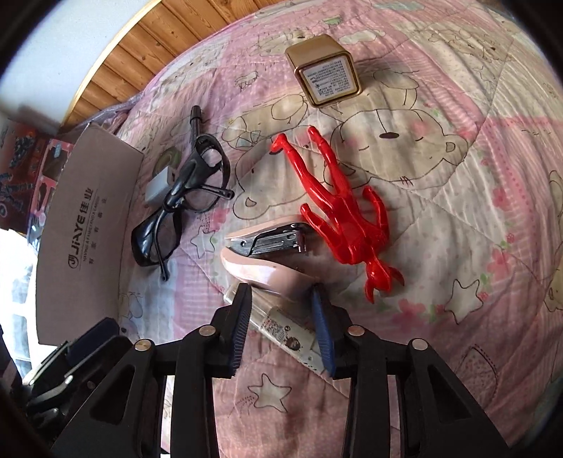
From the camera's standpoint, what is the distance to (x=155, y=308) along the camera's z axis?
7.05 inches

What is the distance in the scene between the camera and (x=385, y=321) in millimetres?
100

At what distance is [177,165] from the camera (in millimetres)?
227

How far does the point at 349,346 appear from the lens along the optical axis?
0.232 feet

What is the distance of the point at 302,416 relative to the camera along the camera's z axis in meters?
0.098

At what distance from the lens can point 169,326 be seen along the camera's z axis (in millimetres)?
165

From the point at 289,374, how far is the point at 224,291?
7.4 centimetres

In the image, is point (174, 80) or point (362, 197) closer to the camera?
point (362, 197)

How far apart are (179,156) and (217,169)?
0.371 feet

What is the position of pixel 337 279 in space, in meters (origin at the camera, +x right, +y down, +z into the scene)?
(0.033, 0.026, 0.119)

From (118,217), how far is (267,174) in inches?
9.20

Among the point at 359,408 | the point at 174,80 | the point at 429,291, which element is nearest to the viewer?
the point at 359,408

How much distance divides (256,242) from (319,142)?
78 millimetres

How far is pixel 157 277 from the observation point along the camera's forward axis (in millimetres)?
188

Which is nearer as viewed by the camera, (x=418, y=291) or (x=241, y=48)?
(x=418, y=291)

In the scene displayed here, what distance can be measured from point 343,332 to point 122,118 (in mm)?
787

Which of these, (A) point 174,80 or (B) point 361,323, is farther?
(A) point 174,80

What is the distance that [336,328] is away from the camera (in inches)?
3.07

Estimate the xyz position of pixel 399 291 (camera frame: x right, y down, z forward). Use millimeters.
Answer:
(65, 31, 101)

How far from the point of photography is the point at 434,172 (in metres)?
0.107

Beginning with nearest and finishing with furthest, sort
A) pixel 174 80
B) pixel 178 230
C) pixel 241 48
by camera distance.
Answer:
pixel 178 230 → pixel 241 48 → pixel 174 80

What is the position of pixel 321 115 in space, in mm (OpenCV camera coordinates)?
(34, -96, 156)

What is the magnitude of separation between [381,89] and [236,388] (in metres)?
0.257
